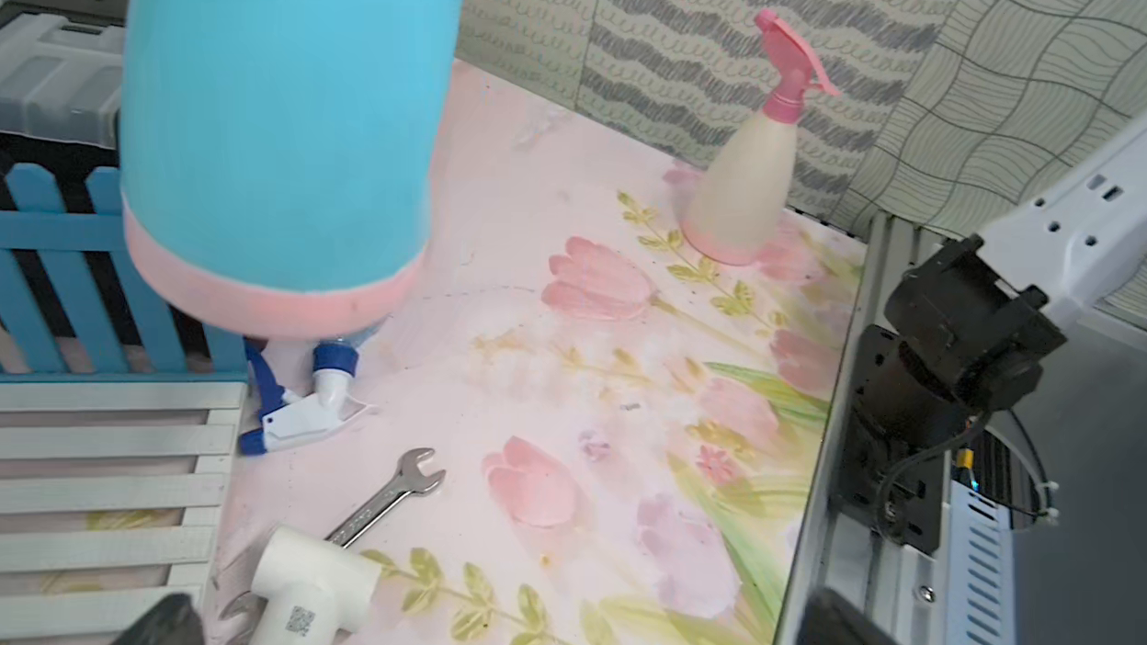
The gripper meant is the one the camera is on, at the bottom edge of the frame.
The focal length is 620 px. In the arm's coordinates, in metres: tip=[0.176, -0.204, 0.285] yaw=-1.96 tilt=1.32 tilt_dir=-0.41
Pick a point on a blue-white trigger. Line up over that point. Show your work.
Blue-white trigger: pixel (296, 414)
Where the gripper would land: below the picture
Error right in the picture ≈ -0.112 m
Error up in the picture ≈ 0.211 m
Picture right, in the arm's axes = (cos(yaw), sin(yaw)) = (cos(-1.96), sin(-1.96)) = (-0.379, -0.925)
Picture up, in the arm's axes = (-sin(yaw), cos(yaw)) = (0.925, -0.379)
Move = error right × picture right + error up × picture up = -0.112 × (-0.379, -0.925) + 0.211 × (0.925, -0.379) = (0.238, 0.024) m
New position = tip + move = (0.176, -0.204) + (0.238, 0.024) = (0.414, -0.180) m
Distance to move = √(0.238² + 0.024²) = 0.239 m
Lined up before the move (within 0.02 m)? 0.239 ≥ 0.02, so no
